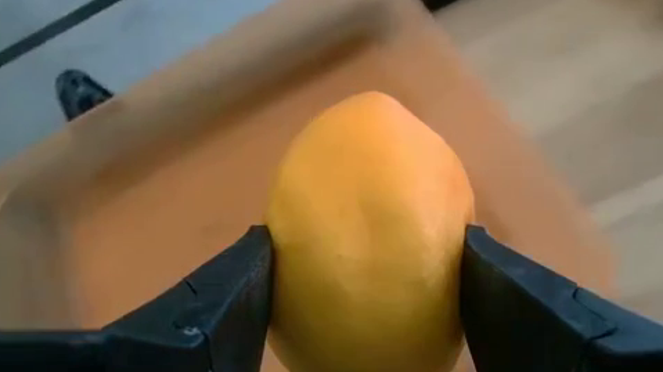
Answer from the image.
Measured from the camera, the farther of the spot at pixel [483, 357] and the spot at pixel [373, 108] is the spot at pixel [373, 108].
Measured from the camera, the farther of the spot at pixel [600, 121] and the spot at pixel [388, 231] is the spot at pixel [600, 121].
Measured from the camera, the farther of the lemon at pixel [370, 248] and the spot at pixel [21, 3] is the spot at pixel [21, 3].
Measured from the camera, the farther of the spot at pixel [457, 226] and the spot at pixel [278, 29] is the spot at pixel [278, 29].
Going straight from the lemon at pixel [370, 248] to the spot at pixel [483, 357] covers 29 mm.
